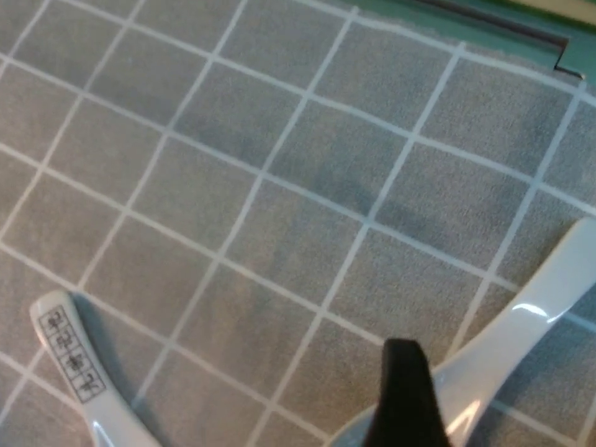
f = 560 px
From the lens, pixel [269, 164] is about 8.9 inches away.
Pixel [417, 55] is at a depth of 8.7 inches.
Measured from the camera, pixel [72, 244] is 9.4 inches away.
